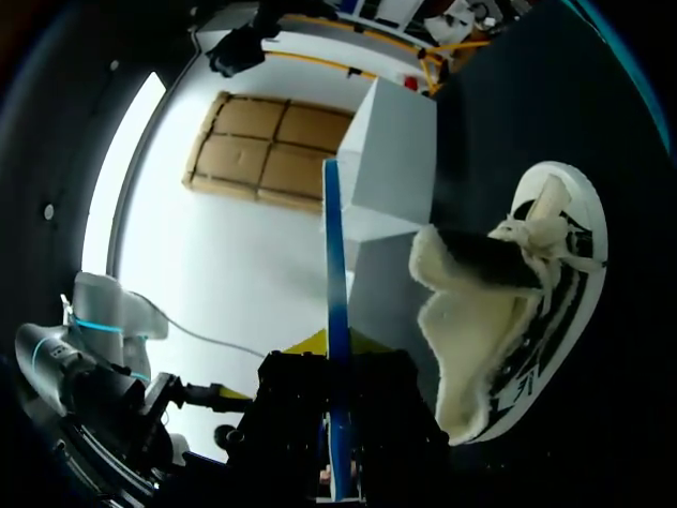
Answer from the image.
How far back from the lens is the spot at (484, 197) (feet)? Just the number.
0.8
what is distance of the spot at (484, 219) to the camera
[feet] Just the number.
0.8
What's the range from the camera to the spot at (468, 137) (feet)? Just the number.
0.9
How much farther into the scene does the spot at (412, 85) lie than the spot at (254, 169) (feet)? Just the number.
0.8
I want to know how far the spot at (243, 378) is from the camera. [feet] Just the number.
4.6
